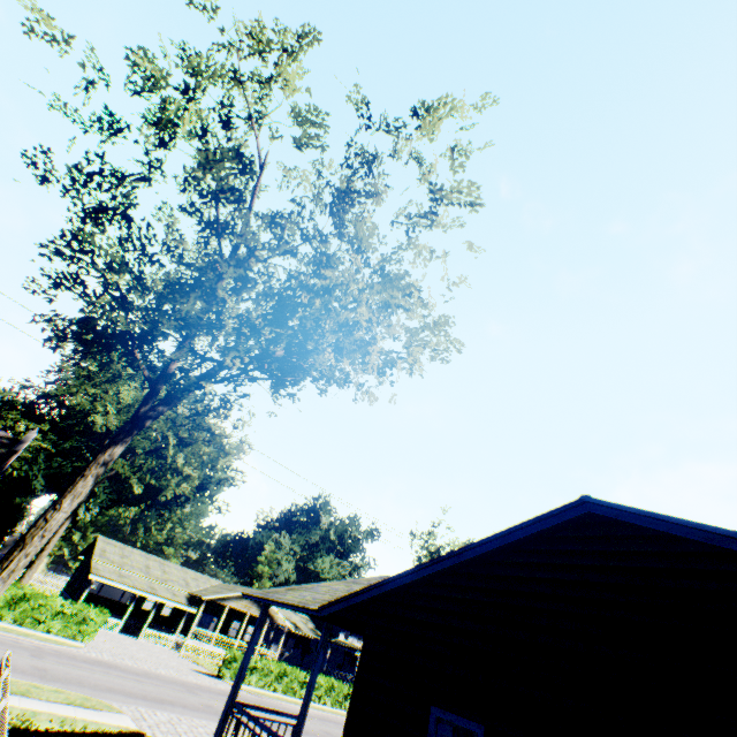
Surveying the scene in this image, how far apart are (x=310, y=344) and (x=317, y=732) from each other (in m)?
22.3

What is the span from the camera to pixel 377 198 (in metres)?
10.6

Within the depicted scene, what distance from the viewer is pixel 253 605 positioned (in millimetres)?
39562

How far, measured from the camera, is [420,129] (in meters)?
9.86

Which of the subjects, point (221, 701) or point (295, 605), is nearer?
point (295, 605)

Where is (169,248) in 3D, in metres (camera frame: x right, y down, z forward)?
(-6.10, -3.69, 11.31)

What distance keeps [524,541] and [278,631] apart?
173 ft

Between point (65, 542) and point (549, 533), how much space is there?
10342 centimetres

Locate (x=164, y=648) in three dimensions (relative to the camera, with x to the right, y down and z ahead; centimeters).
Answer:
(-1817, 2492, 3275)

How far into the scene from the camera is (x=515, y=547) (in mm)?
6766

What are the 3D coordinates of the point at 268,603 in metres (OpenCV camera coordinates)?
(-2.89, 6.84, 10.70)

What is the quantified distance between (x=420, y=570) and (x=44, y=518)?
358 inches

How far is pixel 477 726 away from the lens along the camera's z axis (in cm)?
563

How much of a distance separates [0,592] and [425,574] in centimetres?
933

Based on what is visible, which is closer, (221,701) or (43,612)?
(221,701)

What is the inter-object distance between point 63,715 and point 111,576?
26943 mm

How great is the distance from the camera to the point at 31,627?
2203 centimetres

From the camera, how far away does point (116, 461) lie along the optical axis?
29.7 meters

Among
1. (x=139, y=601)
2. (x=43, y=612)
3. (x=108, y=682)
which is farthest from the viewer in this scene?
(x=139, y=601)

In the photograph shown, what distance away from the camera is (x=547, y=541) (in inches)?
255

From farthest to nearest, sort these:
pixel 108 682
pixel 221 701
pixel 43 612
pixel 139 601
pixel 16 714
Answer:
pixel 139 601
pixel 43 612
pixel 221 701
pixel 108 682
pixel 16 714

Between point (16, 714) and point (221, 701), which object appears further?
point (221, 701)

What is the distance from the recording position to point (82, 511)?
55.4 m
